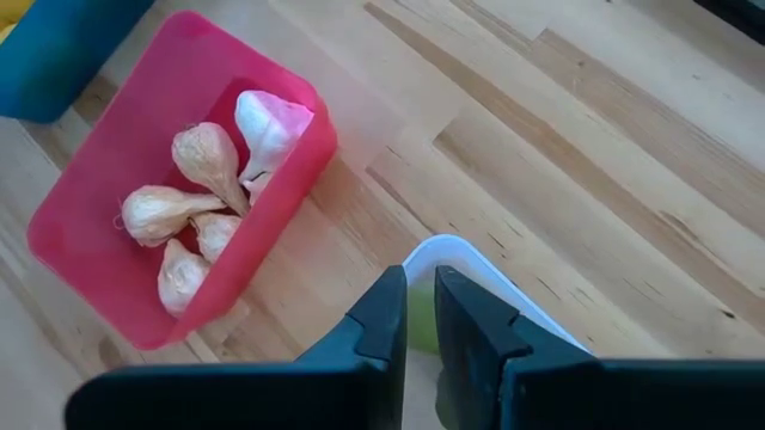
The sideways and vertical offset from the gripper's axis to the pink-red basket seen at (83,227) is 22.5 centimetres to the left and 4.6 centimetres down.
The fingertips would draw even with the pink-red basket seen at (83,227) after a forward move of 15.0 centimetres.
